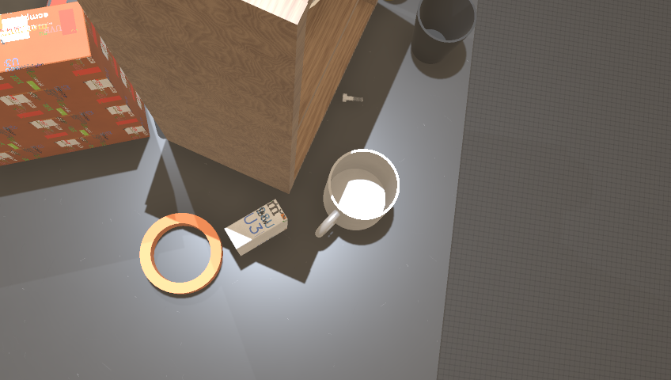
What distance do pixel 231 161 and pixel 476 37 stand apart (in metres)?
1.208

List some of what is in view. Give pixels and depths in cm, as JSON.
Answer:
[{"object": "mug", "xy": [359, 191], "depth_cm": 89.8}]

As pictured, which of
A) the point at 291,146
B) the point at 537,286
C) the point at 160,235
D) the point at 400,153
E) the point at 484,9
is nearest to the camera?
the point at 291,146

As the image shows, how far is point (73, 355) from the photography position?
0.833m

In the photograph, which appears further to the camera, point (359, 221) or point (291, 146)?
point (359, 221)

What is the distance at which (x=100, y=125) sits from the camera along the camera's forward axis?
0.806 metres

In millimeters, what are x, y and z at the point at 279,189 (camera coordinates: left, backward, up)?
(75, -890, 1)

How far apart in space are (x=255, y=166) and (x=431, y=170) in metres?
0.253

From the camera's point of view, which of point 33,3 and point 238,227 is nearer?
point 238,227

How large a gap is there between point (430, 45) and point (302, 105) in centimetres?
30.1

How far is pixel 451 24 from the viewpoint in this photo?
91.8 centimetres

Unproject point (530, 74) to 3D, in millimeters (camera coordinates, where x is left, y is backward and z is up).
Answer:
(-545, -1849, 322)

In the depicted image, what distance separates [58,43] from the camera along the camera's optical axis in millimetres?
618

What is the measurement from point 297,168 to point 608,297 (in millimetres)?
1196

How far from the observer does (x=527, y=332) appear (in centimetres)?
171.2

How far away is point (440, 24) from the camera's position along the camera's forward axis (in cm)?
93.6

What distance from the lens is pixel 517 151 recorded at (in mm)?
1803

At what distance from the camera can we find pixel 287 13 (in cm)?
37.8
